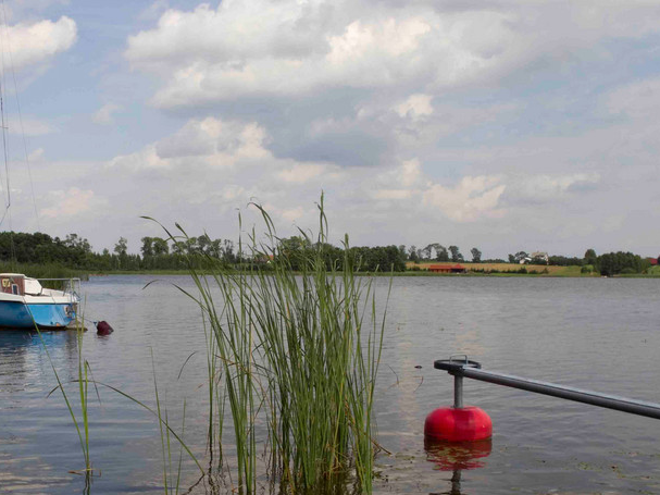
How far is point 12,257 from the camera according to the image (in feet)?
90.1

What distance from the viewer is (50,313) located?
72.8ft

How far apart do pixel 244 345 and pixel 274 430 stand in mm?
724

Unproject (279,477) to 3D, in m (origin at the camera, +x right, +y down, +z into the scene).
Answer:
(-0.40, 1.83, 6.25)

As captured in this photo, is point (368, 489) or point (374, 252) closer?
point (368, 489)

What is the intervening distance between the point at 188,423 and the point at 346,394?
4.18m

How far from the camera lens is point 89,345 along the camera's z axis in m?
20.0

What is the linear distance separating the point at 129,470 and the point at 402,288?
57.4 meters

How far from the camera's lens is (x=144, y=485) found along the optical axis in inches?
237

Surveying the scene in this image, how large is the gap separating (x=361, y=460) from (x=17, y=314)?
744 inches

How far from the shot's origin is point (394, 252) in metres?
6.46

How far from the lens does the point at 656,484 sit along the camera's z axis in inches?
277

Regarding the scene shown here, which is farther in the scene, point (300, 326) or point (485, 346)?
point (485, 346)

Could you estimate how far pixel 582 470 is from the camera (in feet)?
24.4

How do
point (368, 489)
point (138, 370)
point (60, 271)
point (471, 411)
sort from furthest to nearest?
point (60, 271)
point (138, 370)
point (471, 411)
point (368, 489)

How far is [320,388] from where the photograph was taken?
528 cm

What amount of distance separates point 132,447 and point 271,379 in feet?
9.23

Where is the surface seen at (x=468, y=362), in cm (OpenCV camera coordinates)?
(120, 103, 719)

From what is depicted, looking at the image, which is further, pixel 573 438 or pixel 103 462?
pixel 573 438

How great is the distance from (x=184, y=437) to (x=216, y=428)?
0.53m

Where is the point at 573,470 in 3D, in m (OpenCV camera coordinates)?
(2.16, 2.01, 7.42)

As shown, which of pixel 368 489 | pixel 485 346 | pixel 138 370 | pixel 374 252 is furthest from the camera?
pixel 485 346

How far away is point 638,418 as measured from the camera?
10359 millimetres
